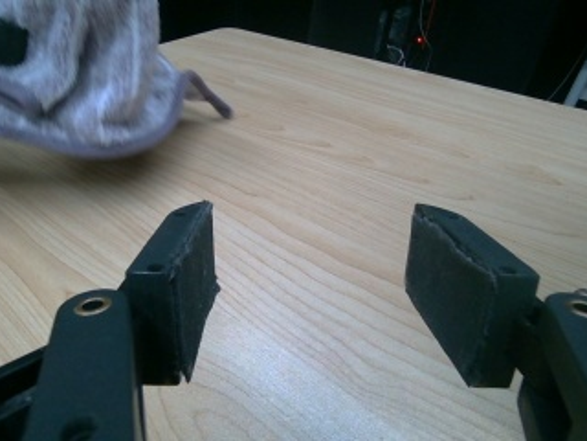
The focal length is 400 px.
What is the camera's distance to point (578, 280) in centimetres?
22.4

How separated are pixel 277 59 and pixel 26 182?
1.116 ft

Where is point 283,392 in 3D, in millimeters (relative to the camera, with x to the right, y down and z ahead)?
(-4, 72, 166)

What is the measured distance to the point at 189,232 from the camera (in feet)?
0.286

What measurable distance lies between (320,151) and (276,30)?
3.889ft

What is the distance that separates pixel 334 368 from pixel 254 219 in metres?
0.111

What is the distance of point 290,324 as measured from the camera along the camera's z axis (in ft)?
0.632

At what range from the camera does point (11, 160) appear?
0.298 m

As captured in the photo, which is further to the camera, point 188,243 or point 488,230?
point 488,230

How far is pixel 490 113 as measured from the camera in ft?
1.316

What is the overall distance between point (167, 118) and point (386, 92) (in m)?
0.258

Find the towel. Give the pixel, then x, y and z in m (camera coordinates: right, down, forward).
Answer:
[63,83], at (-0.136, -0.081, 0.230)

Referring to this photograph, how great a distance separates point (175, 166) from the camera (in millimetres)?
301

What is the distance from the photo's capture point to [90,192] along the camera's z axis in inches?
10.67

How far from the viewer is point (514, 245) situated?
246 mm

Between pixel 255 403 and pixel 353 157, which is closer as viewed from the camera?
pixel 255 403

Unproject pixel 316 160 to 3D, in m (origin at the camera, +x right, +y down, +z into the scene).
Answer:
(0.018, -0.047, 0.315)

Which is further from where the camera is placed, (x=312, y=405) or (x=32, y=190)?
(x=32, y=190)
